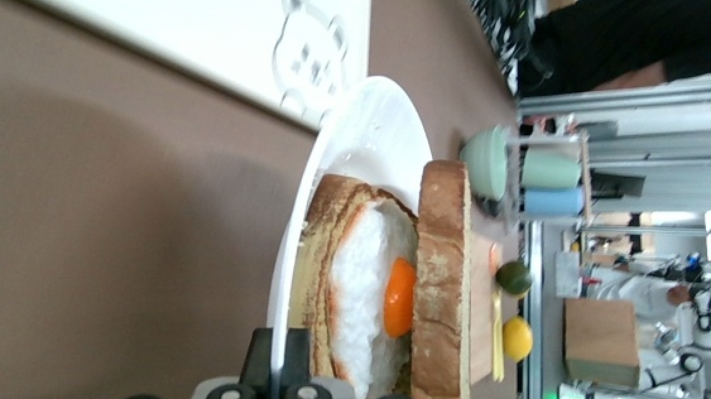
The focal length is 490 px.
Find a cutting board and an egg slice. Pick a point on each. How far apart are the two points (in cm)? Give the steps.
Cutting board: at (481, 277), depth ≈ 83.5 cm
Egg slice: at (370, 356), depth ≈ 18.9 cm
Gap in the image plane ≈ 29.0 cm
Depth gap = 83.5 - 18.9 = 64.6 cm
Straight-line distance = √(gap in the image plane² + depth gap²) = √(29.0² + 64.6²) = 70.8 cm
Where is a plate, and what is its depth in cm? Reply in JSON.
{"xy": [373, 138], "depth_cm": 24.3}
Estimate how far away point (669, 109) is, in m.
1.236
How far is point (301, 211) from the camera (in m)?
0.155
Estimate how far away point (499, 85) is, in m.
1.123
